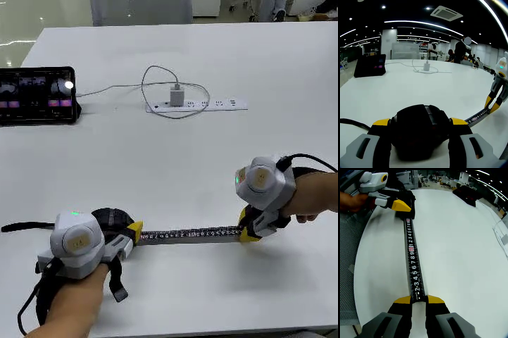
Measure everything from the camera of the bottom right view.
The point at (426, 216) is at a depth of 219 mm.
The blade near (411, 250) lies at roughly 139 mm from the camera.
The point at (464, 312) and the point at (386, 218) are 349 mm apart.
